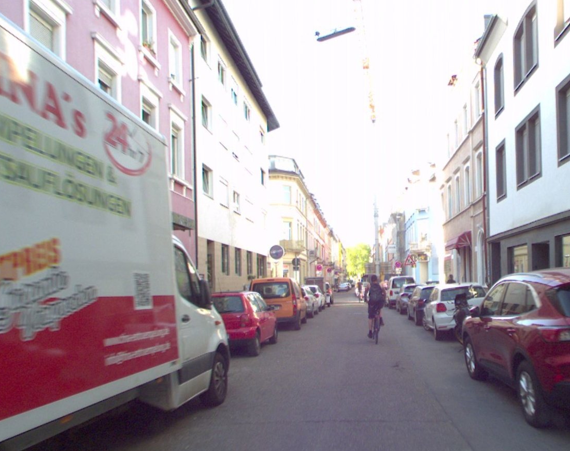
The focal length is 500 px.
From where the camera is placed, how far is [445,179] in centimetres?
3189

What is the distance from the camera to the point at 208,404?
656cm

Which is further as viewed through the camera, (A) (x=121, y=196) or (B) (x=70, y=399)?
(A) (x=121, y=196)

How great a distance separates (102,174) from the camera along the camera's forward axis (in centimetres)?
417

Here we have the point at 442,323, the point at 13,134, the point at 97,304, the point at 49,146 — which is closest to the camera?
the point at 13,134

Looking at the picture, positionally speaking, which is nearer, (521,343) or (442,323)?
(521,343)

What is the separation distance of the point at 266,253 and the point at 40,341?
30918 mm

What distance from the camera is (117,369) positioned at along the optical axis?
3960 mm

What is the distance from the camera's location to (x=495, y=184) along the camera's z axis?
20.0m

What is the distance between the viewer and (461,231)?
26882 millimetres

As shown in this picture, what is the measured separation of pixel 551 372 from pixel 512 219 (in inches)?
577

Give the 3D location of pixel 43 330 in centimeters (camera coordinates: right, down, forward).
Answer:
(-143, 65, 323)

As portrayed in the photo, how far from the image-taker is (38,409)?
3.03 metres

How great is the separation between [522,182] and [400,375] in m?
11.7

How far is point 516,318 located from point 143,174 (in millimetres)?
4236

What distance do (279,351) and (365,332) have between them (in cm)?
447

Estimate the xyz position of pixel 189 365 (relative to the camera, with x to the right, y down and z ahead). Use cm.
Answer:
(-102, 155, 568)

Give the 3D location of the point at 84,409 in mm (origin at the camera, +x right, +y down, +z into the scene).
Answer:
(-1300, 1220, 3438)

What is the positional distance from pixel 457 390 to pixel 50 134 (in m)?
5.71

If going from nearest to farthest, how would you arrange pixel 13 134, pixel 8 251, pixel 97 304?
pixel 8 251 < pixel 13 134 < pixel 97 304

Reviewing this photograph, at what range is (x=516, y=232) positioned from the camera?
16.8 meters

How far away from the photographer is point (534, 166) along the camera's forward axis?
622 inches

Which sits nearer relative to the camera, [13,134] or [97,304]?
[13,134]
